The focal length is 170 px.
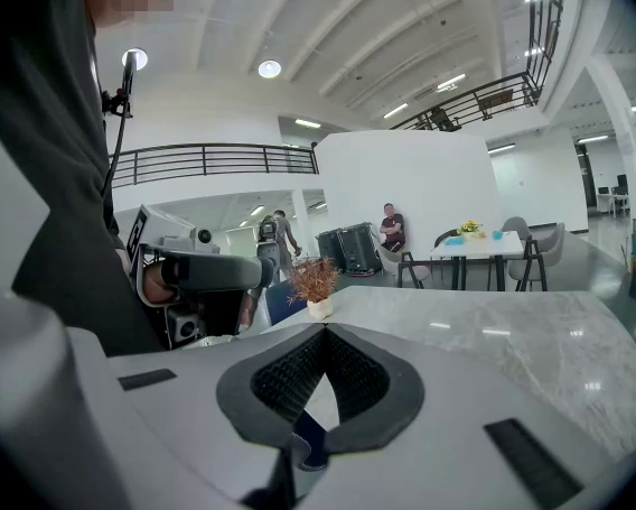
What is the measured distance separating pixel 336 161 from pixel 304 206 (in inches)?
57.91

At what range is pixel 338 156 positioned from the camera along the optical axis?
3.897 meters

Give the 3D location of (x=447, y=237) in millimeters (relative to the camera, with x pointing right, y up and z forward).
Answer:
(2206, 271, 2440)

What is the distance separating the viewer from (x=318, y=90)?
15.040 feet

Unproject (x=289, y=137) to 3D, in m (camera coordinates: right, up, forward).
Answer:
(-1.056, 4.151, 5.167)

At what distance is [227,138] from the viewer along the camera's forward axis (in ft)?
11.014

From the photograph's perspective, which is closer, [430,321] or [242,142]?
[430,321]

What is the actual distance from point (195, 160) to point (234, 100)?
86.17 inches

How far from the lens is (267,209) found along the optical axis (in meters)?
5.560

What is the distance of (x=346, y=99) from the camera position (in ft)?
16.641

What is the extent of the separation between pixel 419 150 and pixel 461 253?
2.495 m

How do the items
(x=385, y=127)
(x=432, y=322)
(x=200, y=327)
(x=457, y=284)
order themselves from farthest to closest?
(x=385, y=127), (x=457, y=284), (x=432, y=322), (x=200, y=327)

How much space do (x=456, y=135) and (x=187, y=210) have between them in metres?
6.133

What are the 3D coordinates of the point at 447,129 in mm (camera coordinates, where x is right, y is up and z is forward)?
(3294, 3141, 2947)

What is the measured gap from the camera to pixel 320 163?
4458 millimetres

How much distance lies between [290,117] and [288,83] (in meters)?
1.397

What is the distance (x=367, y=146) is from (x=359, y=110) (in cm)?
468.7

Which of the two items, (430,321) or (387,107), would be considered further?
(387,107)

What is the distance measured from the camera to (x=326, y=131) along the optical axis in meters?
5.832

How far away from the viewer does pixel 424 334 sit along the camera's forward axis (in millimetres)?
438

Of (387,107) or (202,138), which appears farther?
(387,107)

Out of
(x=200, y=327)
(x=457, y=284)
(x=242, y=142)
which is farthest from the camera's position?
(x=242, y=142)

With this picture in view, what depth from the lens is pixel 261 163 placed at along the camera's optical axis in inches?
153.63
